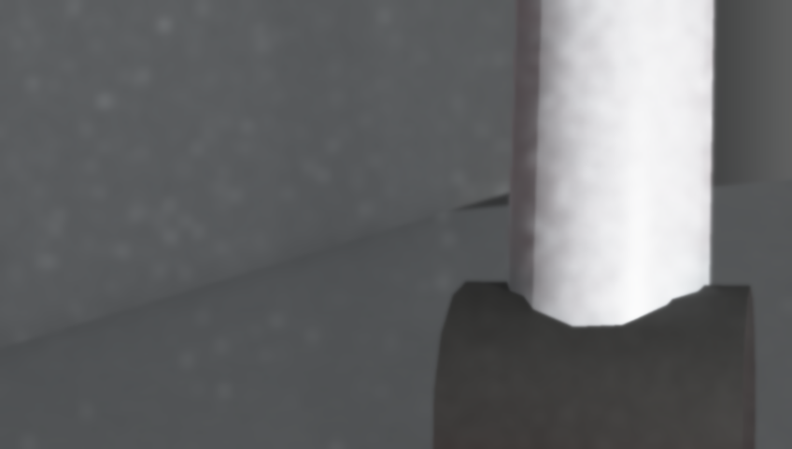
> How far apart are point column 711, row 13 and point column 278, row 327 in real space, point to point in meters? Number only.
3.276
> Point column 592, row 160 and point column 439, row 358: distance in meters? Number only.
0.072
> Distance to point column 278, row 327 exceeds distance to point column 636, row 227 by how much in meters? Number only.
3.268
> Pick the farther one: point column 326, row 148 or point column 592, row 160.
point column 326, row 148
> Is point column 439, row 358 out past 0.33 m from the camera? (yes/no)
yes
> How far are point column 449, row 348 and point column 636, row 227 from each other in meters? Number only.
0.064
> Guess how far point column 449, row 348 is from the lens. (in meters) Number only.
0.444
